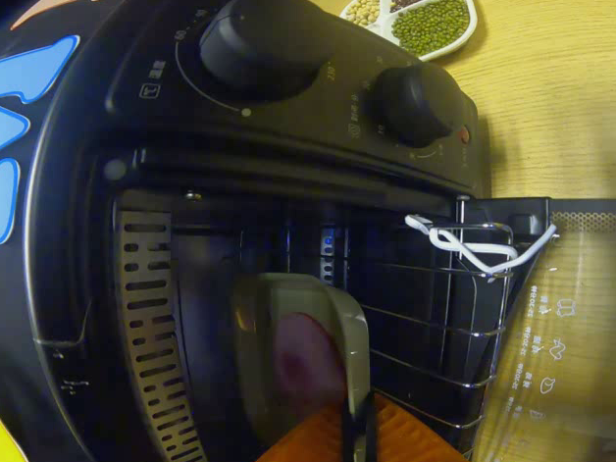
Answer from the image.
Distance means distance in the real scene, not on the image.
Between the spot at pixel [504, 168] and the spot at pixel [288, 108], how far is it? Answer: Roughly 13.3 cm
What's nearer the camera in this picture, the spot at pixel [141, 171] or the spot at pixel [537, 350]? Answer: The spot at pixel [141, 171]
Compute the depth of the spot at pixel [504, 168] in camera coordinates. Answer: Roughly 15.0 cm
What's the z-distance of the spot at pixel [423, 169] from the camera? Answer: Roughly 11.6 cm
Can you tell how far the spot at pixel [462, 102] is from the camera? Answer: Roughly 11.1 cm
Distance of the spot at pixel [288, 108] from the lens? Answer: Roughly 8.5 cm
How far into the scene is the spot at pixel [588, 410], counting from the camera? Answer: Roughly 8.9 cm
